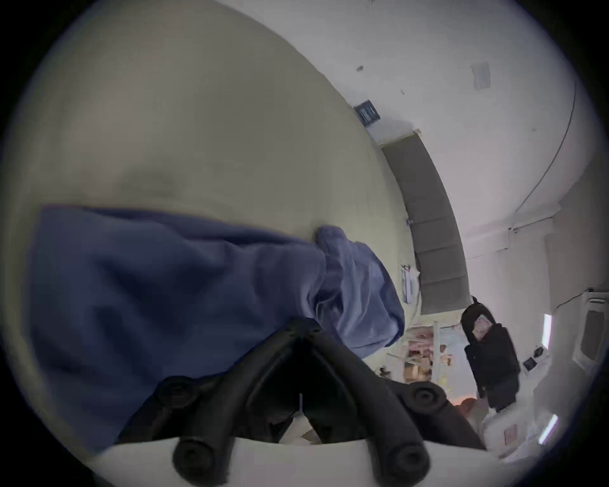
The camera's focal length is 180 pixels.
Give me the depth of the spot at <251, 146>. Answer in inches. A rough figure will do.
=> 7in.
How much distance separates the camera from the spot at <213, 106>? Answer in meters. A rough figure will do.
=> 0.14m.
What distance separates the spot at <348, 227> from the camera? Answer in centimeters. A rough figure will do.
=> 31cm.
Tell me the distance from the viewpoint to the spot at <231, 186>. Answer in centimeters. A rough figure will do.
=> 15cm.
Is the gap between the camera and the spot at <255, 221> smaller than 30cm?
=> Yes.
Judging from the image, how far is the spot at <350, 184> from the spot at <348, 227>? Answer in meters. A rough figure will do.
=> 0.12m.
